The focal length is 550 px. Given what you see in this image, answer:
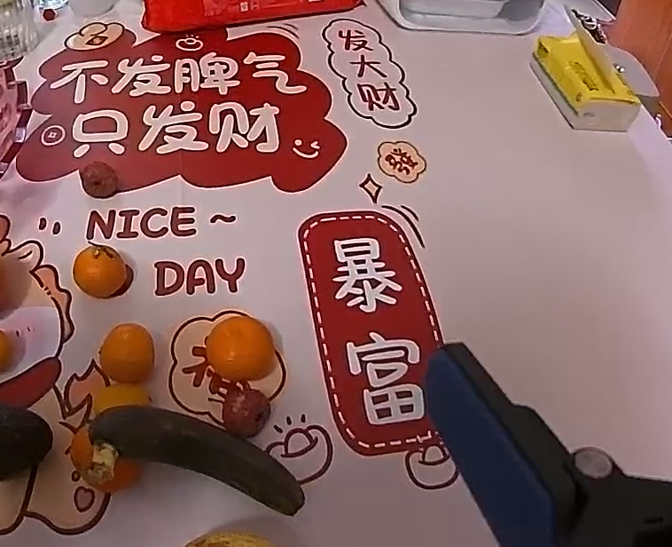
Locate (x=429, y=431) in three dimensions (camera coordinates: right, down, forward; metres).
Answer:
(0.070, 0.111, 0.372)

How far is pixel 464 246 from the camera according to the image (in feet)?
1.55

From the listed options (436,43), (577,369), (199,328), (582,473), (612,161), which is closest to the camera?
(582,473)

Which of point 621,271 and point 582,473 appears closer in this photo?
point 582,473

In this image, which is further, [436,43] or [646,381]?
[436,43]

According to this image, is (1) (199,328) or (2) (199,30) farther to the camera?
(2) (199,30)

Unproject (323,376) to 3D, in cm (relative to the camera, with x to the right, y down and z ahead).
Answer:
(-0.7, 7.3, 38.3)

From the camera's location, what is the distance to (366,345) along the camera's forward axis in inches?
15.85

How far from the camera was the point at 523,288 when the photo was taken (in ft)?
1.50

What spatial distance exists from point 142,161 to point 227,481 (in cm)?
30.6

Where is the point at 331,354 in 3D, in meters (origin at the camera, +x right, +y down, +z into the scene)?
(-0.002, 0.059, 0.394)

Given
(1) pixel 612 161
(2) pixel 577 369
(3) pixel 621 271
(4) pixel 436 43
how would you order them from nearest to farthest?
(2) pixel 577 369
(3) pixel 621 271
(1) pixel 612 161
(4) pixel 436 43

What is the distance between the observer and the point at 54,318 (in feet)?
1.21

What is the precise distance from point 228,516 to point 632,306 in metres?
0.39

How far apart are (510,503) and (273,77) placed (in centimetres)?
55.7

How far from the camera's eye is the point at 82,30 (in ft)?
1.93

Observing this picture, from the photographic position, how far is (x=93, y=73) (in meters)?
0.54

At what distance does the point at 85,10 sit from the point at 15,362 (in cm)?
50.7

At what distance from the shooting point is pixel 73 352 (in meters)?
0.36

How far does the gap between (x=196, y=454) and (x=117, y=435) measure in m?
0.05

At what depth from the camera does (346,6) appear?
673mm

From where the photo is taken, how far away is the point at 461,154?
1.775 feet

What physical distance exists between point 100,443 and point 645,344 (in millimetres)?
448
